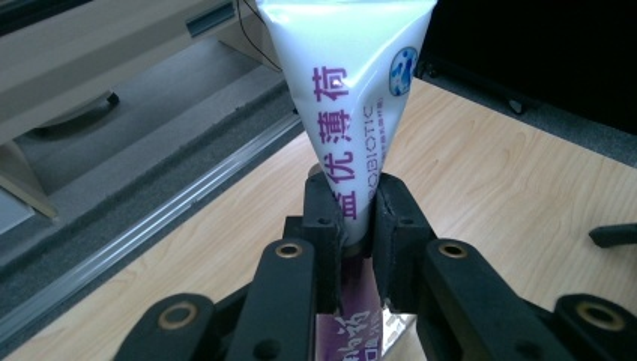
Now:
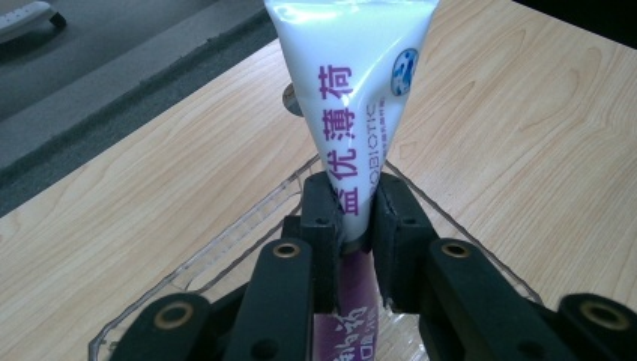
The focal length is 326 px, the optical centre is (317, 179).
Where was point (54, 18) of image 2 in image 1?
[111, 97]
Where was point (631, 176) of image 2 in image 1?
[539, 223]
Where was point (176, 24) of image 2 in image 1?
[209, 97]
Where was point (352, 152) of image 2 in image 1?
moved
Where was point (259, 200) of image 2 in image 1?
hidden
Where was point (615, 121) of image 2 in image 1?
[531, 185]
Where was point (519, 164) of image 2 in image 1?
[465, 217]
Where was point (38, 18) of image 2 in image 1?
[98, 99]
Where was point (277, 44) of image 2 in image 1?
[302, 137]
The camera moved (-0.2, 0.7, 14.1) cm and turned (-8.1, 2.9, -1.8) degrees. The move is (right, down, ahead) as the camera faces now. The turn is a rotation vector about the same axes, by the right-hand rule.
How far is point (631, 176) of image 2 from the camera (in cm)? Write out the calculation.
In image 1: (539, 223)
Lens distortion: small
With the camera's turn undone = (539, 223) rotated by (8.1, -2.9, 1.8) degrees = (513, 182)
Parallax in x = 513 - 631 = -118 px
Pixels from centre = 513 - 317 = 196 px
Depth = (focal length * move right - pixels from centre * move ahead) / parallax = (326 * (-0.2) - 196 * 14.1) / (-118) = (-65.2 - 2763.6) / (-118) = -2828.8 / (-118) = 24.0 cm
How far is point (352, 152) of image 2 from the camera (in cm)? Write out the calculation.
In image 1: it moved, so can't triangulate
Depth: about 8.3 cm
